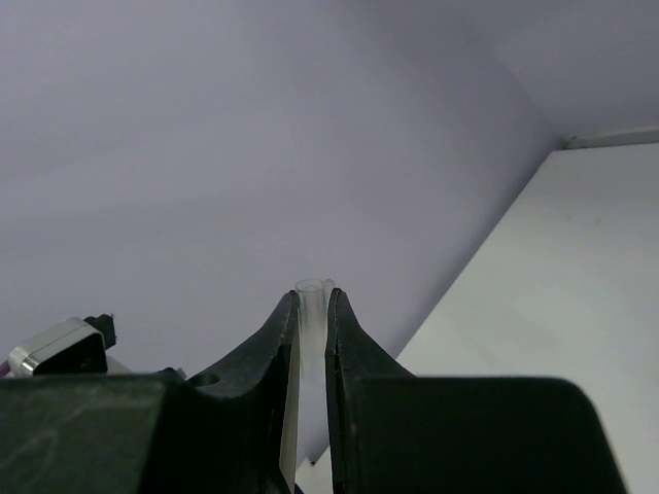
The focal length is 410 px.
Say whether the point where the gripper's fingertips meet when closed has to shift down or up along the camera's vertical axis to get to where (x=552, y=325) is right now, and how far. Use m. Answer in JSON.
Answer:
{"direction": "down", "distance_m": 0.072}

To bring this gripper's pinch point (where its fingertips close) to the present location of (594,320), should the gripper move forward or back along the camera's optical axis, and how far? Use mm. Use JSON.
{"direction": "forward", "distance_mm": 299}

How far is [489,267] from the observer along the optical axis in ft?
2.116

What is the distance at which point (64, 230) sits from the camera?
1.782 feet

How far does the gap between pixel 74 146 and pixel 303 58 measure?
33.4cm

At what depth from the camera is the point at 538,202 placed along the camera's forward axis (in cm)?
65.2

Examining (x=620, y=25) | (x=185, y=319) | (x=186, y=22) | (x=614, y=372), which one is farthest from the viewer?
(x=185, y=319)

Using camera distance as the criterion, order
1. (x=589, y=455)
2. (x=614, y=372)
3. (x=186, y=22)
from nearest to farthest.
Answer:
(x=589, y=455), (x=614, y=372), (x=186, y=22)

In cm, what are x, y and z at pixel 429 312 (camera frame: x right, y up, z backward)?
(17.4, -11.0, -72.0)

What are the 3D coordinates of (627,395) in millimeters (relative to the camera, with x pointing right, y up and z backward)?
(277, -136, -376)

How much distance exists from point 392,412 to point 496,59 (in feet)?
2.473

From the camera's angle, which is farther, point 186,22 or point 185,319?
point 185,319

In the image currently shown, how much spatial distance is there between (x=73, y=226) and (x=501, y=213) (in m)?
0.676

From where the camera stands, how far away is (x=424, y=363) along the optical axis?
2.040ft

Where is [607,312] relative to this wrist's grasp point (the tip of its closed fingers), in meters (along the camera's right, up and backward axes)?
(0.309, -0.050, -0.294)

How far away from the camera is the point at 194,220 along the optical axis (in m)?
0.590

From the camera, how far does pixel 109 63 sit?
20.59 inches

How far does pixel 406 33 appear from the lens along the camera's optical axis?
24.38 inches

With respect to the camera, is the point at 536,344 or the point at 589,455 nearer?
the point at 589,455

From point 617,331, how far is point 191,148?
56.7 centimetres

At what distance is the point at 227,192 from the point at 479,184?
421 mm

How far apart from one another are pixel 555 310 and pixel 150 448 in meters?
0.550

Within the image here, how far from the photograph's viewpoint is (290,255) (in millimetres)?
636

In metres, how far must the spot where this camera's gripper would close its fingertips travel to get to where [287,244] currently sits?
0.488

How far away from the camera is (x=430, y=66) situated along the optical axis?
63.8 cm

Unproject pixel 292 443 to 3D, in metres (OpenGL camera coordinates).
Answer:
(-0.010, -0.052, -0.109)

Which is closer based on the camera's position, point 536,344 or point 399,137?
point 536,344
